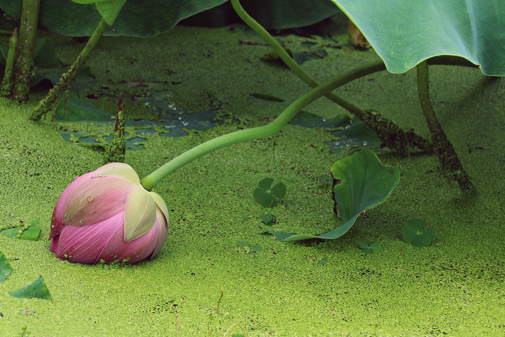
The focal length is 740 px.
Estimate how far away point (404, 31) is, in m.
0.60
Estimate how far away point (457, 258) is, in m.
0.67
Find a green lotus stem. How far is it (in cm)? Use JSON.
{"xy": [259, 129], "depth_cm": 69.6}
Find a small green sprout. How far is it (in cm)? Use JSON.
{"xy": [418, 233], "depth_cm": 69.4}
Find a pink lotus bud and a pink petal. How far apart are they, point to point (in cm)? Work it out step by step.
Pink lotus bud: pixel (108, 218), depth: about 59.5 cm
Pink petal: pixel (96, 200), depth: about 59.4 cm
Difference in the image plane: about 1.8 cm
Depth difference = 59.5 - 59.4 = 0.1 cm
Straight-line distance = sqrt(difference in the image plane^2 + depth difference^2) = sqrt(1.8^2 + 0.1^2) = 1.8 cm
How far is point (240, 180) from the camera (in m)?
0.81
